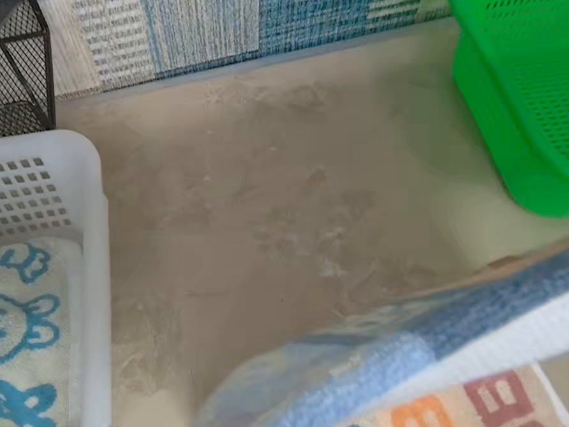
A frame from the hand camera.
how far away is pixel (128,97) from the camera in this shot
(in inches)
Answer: approximately 18.4 inches
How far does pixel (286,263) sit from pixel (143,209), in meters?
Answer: approximately 0.146 meters
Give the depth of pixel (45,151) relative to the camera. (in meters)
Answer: approximately 0.309 meters
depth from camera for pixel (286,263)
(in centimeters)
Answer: approximately 39.5 centimeters
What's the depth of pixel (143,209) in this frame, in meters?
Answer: approximately 0.406 meters
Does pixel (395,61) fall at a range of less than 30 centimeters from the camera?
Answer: nope
